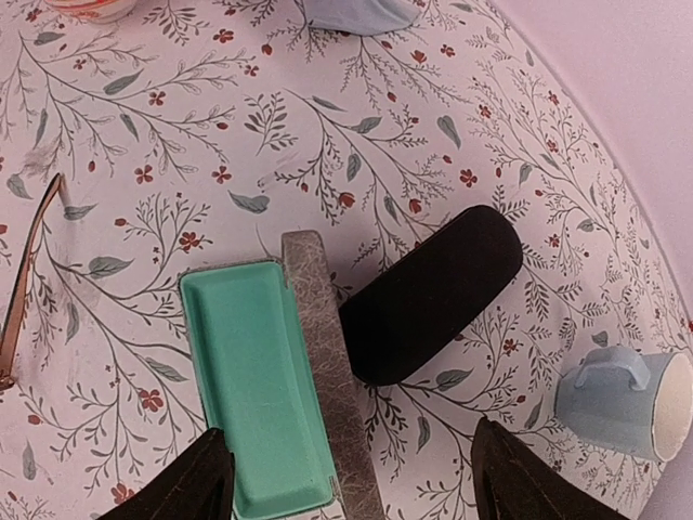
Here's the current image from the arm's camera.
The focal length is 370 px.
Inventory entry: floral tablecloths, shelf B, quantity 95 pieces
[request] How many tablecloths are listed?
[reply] 95 pieces
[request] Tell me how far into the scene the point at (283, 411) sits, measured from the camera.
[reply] 21.5 cm
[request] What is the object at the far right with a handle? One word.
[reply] Mug
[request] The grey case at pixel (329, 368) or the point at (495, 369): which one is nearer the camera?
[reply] the grey case at pixel (329, 368)
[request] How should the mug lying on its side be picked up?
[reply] Gently, by its handle
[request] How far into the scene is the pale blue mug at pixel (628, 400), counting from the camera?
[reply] 19.2 cm
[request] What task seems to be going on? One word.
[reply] Grasping
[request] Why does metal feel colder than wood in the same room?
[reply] Metal conducts heat away from your skin faster than wood does.
